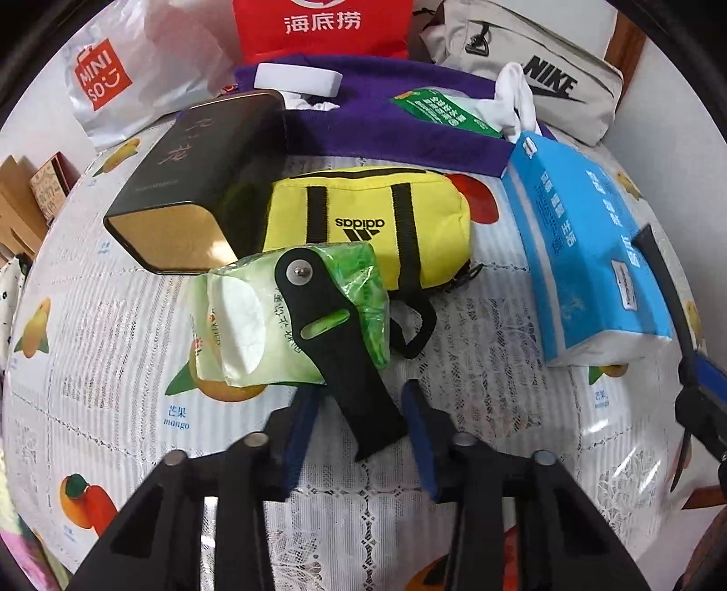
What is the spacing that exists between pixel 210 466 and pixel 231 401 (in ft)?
0.187

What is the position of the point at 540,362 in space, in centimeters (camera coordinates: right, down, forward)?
(10.4, 2.7, 13.4)

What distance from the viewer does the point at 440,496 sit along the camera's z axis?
0.207ft

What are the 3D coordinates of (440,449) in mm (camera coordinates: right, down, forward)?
(25, 40, 74)

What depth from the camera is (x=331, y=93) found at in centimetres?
20.9

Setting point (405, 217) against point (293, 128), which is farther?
point (293, 128)

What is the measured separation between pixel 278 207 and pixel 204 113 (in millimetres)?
99

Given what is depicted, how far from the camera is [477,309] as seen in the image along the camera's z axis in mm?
147

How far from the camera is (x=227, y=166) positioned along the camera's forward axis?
0.353ft

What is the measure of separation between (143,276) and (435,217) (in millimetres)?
189

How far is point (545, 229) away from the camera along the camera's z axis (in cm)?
13.5

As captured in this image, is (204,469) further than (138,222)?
No

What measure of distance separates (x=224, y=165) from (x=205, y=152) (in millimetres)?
17

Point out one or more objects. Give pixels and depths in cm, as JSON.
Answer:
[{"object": "green wet-wipe pack", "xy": [236, 328], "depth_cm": 10.6}, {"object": "short black watch strap", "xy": [327, 328], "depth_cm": 10.5}, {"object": "purple towel", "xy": [386, 123], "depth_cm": 16.5}, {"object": "blue tissue pack", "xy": [582, 255], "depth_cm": 10.2}, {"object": "dark tin box", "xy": [191, 182], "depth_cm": 9.8}]

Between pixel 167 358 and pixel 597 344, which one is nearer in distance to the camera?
pixel 597 344

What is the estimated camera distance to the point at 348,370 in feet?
0.337

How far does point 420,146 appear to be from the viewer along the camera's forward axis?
179 mm

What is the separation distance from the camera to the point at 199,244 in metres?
0.123
